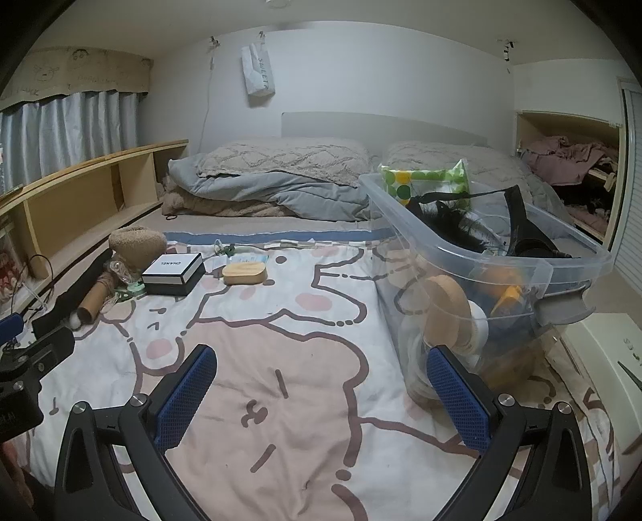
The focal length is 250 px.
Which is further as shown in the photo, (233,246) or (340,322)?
(233,246)

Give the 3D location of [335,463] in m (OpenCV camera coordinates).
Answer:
(0.011, 0.173, 0.180)

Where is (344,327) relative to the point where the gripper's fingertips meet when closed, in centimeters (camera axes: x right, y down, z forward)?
(3.0, 3.9, 22.8)

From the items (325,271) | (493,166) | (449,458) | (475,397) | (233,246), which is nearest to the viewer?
(475,397)

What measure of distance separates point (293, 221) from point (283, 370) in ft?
1.953

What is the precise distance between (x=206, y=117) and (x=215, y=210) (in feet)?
2.276

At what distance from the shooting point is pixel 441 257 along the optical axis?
142mm

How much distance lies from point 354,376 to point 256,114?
1297 mm

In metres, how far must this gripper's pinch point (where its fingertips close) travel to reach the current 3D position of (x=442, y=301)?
0.104

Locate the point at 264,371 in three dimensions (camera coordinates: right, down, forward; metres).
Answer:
(-0.072, 0.117, 0.281)

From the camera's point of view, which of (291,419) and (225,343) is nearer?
(291,419)

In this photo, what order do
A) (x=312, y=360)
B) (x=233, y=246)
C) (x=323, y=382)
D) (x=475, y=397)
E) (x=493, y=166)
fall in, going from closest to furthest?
(x=475, y=397), (x=323, y=382), (x=312, y=360), (x=233, y=246), (x=493, y=166)

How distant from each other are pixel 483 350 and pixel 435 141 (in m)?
1.281

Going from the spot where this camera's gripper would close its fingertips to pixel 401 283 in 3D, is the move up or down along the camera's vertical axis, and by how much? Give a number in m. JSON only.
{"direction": "up", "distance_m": 0.028}

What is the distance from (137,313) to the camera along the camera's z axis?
37.0cm

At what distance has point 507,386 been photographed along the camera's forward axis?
8.91 inches

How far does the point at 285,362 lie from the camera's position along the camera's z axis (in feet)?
0.967

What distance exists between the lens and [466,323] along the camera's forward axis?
170 millimetres

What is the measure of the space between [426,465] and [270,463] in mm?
147

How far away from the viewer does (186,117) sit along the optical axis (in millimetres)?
1031

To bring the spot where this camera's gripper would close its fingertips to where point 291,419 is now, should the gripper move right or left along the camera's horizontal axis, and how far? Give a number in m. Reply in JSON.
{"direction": "left", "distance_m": 0.034}

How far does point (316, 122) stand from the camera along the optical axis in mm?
1079

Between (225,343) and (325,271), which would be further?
(325,271)

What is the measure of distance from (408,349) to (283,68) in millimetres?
1355

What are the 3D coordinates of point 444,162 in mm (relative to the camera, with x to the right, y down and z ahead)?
(477, -449, 822)

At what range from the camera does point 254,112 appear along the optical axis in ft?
3.446

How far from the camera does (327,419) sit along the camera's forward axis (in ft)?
0.739
